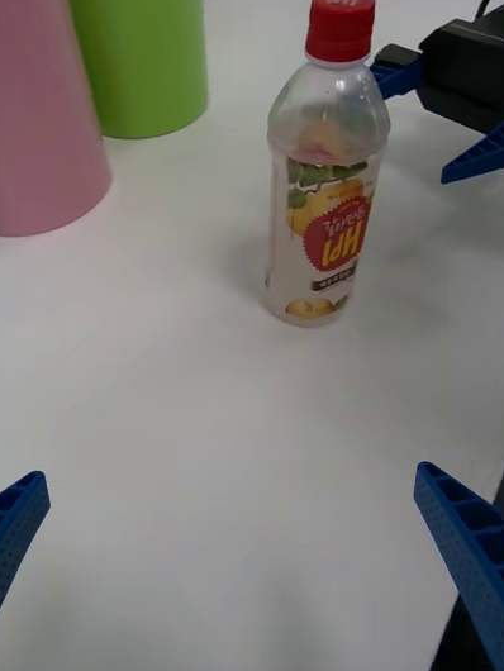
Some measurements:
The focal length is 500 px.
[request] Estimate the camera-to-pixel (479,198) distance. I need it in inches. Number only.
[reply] 18.0
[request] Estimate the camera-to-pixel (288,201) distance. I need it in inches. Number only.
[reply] 11.6
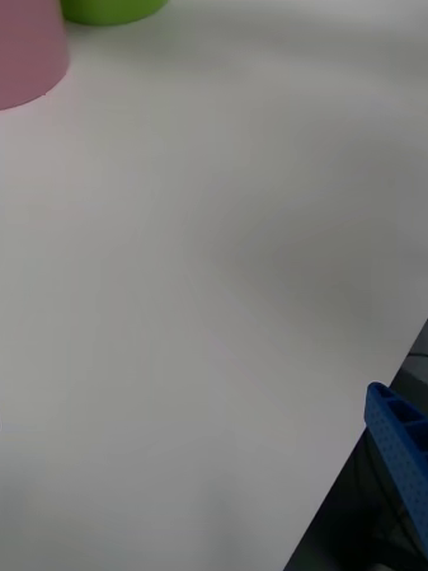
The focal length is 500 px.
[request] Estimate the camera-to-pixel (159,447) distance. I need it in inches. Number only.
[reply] 11.8
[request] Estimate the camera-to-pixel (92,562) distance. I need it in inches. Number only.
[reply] 10.5
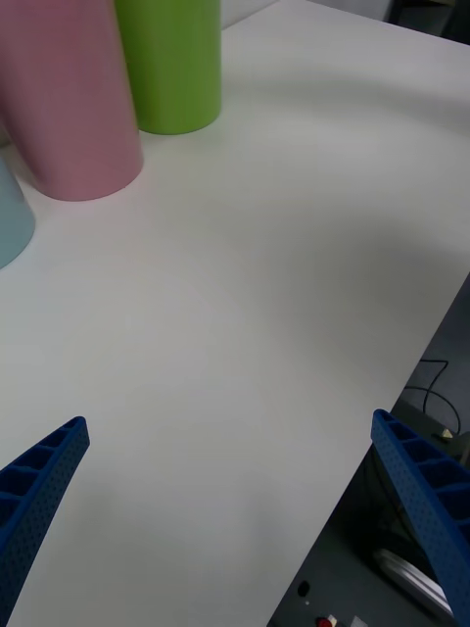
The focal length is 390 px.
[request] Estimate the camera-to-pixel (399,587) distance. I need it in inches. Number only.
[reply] 30.8
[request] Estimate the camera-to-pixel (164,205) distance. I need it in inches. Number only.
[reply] 18.4
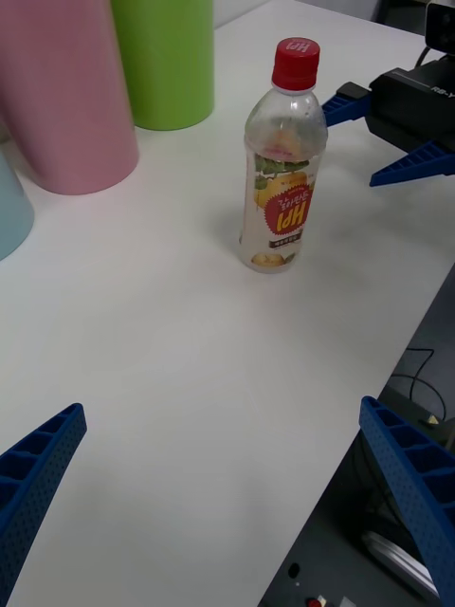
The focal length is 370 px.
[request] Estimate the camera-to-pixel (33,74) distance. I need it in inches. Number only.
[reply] 13.5
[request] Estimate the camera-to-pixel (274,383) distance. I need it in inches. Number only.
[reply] 12.8
